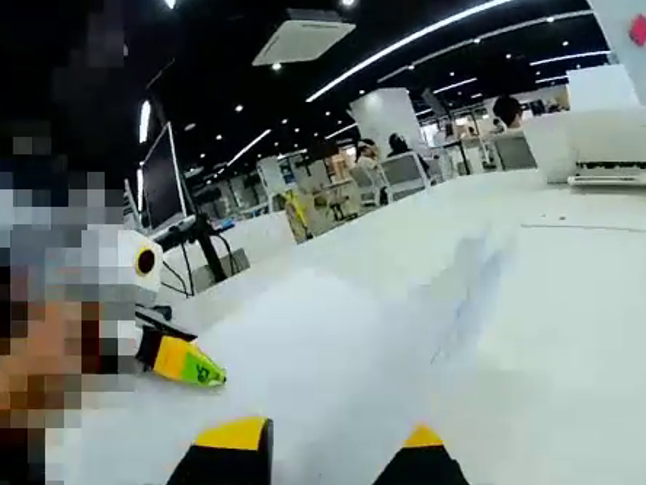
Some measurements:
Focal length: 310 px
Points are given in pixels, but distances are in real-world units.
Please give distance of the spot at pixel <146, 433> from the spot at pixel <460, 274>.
311 mm
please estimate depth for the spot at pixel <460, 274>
276 mm
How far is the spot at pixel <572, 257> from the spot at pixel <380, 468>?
257 mm
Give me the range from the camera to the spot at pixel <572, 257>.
220 mm
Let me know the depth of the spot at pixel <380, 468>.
108 mm
